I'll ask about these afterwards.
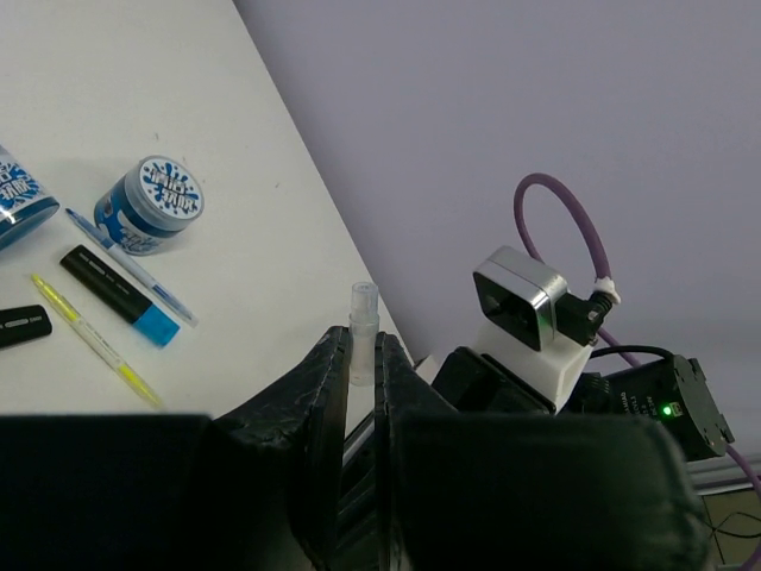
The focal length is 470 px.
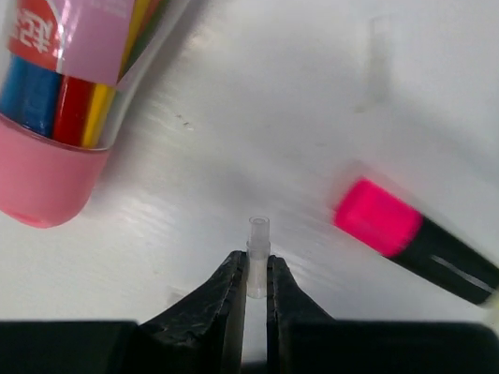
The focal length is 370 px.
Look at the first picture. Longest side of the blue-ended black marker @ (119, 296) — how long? close to 10.2 cm
